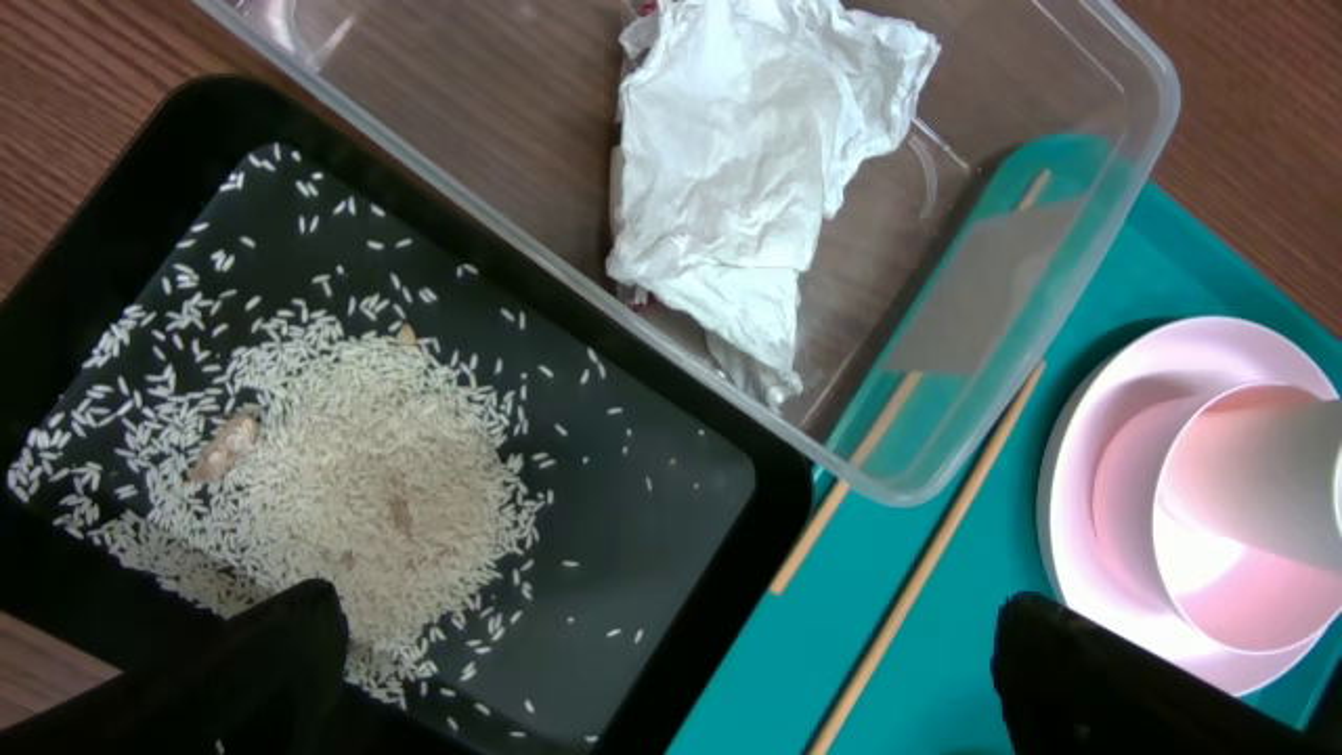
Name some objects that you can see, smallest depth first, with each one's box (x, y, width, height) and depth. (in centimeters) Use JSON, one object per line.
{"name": "white crumpled plastic bag", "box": [608, 0, 331, 411], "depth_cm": 25.0}
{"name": "black tray", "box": [0, 78, 811, 675], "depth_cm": 29.3}
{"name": "clear plastic container", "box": [197, 0, 981, 505], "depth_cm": 29.8}
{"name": "wooden chopstick", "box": [770, 170, 281, 426], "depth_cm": 30.4}
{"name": "wooden chopstick", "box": [809, 363, 235, 392], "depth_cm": 31.1}
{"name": "teal tray", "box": [673, 138, 669, 617], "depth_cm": 31.8}
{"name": "pink cup", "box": [1092, 384, 250, 270], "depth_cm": 34.4}

